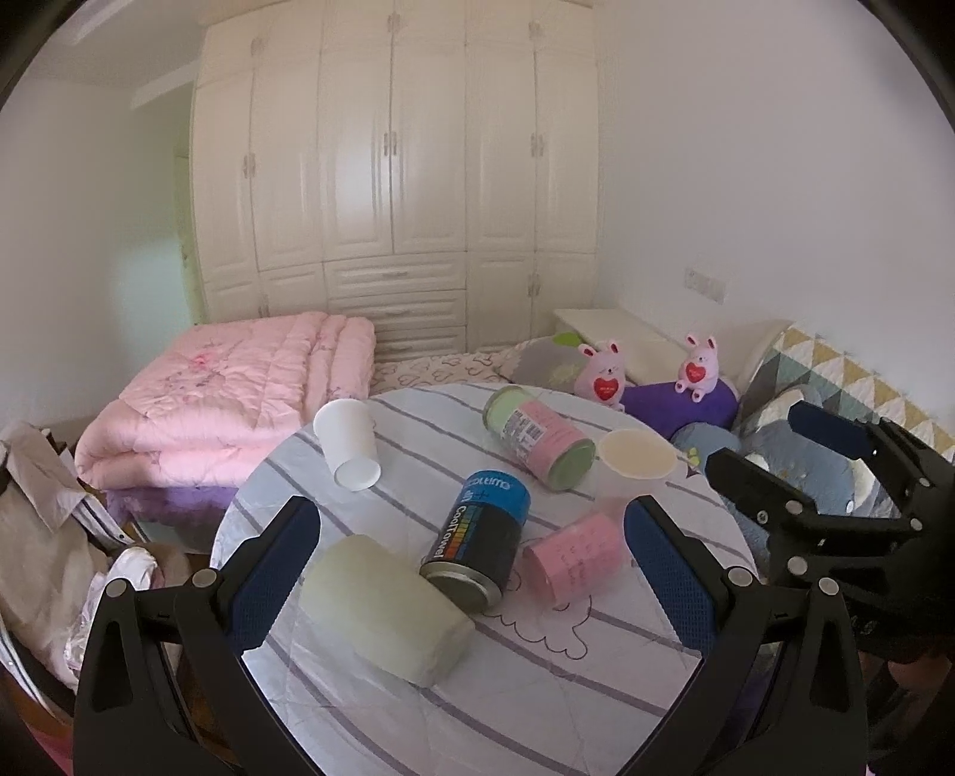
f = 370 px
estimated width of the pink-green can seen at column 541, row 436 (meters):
0.067
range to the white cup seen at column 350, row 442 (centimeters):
36.3
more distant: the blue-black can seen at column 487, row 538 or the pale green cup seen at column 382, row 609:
blue-black can
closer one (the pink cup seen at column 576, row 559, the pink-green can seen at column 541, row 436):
pink cup
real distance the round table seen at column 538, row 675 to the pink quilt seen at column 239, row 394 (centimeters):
98.6
